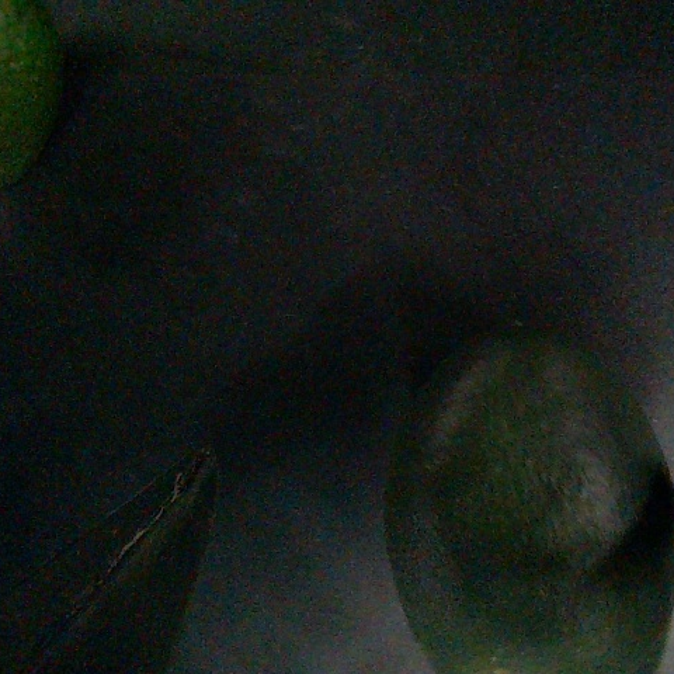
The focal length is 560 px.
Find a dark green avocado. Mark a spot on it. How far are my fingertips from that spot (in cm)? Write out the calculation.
Where the fingertips would meet: at (444, 469), depth ≈ 10.0 cm
Dark green avocado: at (534, 507), depth ≈ 8.6 cm
Forward = object depth − fingertip depth = 8.6 − 10.0 = -1.4 cm
Right of the fingertips ≈ 1.3 cm
Down from the fingertips ≈ 0.3 cm
Distance = √(forward² + right² + down²) = √((-1.4)² + 1.3² + 0.3²) = 1.9 cm
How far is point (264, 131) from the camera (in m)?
0.168
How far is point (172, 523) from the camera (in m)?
0.083
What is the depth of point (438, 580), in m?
0.090
